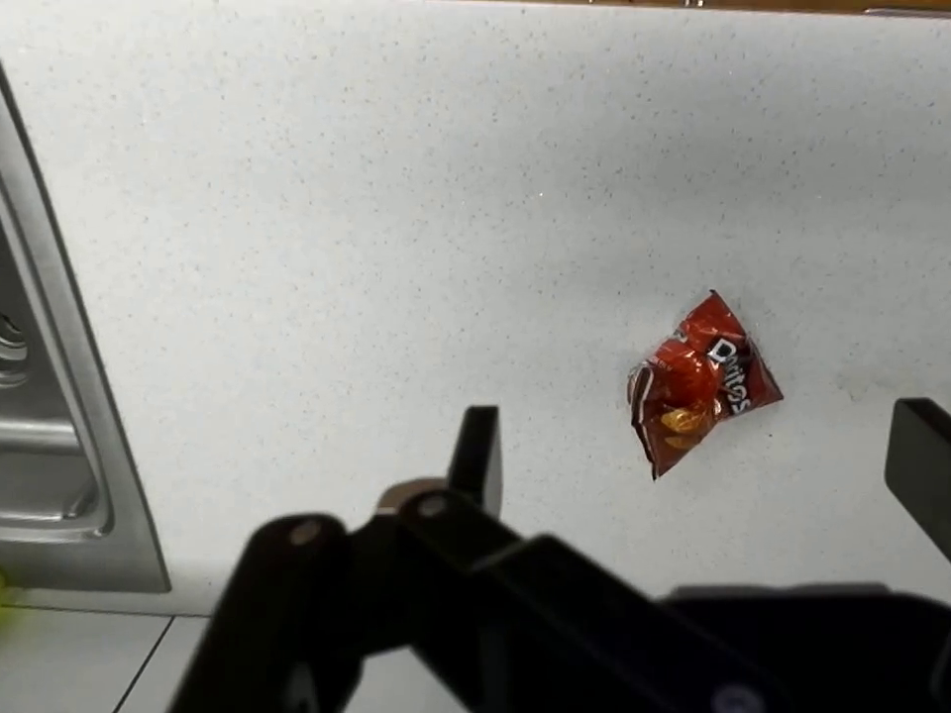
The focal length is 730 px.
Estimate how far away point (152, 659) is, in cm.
73.6
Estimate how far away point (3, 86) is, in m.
0.530
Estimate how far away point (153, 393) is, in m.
0.661
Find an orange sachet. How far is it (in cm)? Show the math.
Position in the image: (705, 382)
Edges: (632, 418), (752, 341)
Span in the image = sqrt((752 - 632)**2 + (418 - 341)**2) = 143 px
Real span ~ 11.3 cm
Depth = focal length * real span / span in the image = 730 * 11.3 / 143 = 57.7 cm
